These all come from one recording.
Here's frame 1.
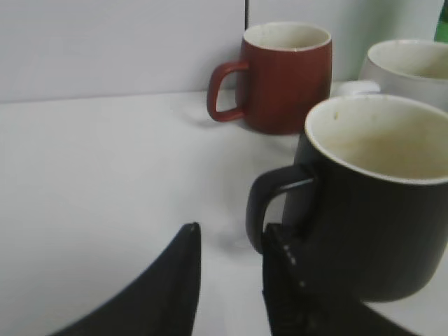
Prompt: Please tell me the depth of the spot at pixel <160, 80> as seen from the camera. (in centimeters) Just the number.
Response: 39.4

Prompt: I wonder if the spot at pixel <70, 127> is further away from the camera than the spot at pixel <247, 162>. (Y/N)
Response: Y.

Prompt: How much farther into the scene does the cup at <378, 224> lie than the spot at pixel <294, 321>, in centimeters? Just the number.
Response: 7.2

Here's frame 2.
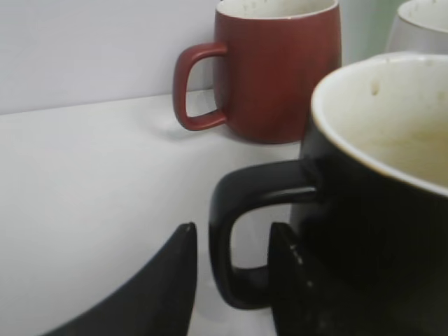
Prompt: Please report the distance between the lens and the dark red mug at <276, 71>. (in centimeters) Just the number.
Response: 20.2

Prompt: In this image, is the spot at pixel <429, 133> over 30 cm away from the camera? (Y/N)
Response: N.

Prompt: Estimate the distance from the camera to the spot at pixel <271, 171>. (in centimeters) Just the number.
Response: 9.4

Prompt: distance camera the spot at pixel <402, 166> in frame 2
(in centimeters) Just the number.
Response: 13.3

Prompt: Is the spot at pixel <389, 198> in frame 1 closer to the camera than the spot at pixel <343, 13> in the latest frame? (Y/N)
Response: Y.

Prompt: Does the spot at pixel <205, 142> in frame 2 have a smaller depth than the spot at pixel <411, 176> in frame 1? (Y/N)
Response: N.

